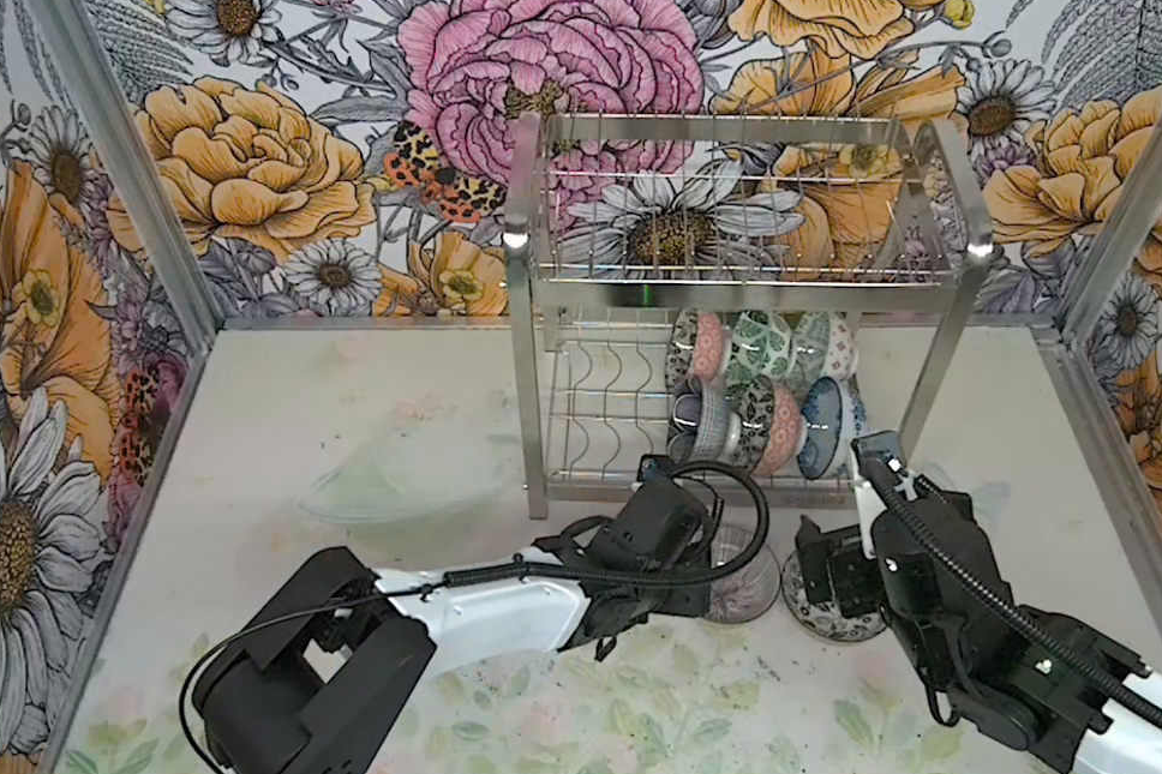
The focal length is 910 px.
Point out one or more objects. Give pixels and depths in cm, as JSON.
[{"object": "green leaf pattern bowl", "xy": [758, 337], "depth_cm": 112.8}]
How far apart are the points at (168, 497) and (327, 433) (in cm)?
18.9
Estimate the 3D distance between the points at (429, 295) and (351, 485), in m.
0.302
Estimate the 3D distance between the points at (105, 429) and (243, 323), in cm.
27.8
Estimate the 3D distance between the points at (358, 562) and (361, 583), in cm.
1.3
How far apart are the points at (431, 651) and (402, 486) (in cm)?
56.8
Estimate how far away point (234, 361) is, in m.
1.194
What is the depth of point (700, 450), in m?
0.972
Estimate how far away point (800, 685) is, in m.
0.919
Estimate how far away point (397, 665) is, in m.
0.483
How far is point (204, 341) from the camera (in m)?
1.249
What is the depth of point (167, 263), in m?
1.152
